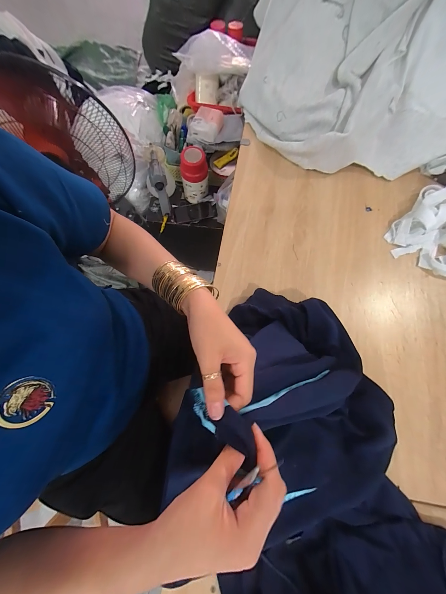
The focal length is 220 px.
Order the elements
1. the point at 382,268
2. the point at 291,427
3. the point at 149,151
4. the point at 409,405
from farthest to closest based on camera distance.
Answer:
1. the point at 149,151
2. the point at 382,268
3. the point at 409,405
4. the point at 291,427

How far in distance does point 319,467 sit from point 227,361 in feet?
0.80

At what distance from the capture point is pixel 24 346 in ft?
0.56

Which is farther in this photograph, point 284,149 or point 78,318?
point 284,149

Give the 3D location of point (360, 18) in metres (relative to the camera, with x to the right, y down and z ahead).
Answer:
(0.295, -0.599, 0.473)

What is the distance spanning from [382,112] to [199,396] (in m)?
0.68

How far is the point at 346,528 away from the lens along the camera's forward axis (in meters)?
0.31

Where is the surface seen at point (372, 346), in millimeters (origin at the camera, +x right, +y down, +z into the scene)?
(282, 93, 415)

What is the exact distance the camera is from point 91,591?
0.17 metres

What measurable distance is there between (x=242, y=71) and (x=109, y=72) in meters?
1.92

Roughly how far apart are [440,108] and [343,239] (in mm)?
383

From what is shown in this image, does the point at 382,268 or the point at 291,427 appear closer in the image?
the point at 291,427

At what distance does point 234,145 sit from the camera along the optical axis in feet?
2.76

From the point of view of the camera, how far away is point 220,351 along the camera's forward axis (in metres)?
0.22

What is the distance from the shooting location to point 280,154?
53.2 centimetres

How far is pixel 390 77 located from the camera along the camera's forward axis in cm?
47.7

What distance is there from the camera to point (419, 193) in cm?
51.0

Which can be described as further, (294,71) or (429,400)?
(294,71)

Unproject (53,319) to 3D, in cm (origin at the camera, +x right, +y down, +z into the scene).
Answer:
(-14.3, 1.9, 18.5)

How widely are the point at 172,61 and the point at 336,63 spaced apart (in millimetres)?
1997

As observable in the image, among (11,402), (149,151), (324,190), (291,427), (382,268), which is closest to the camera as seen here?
(11,402)

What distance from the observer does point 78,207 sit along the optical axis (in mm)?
246

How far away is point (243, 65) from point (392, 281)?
3.006 feet
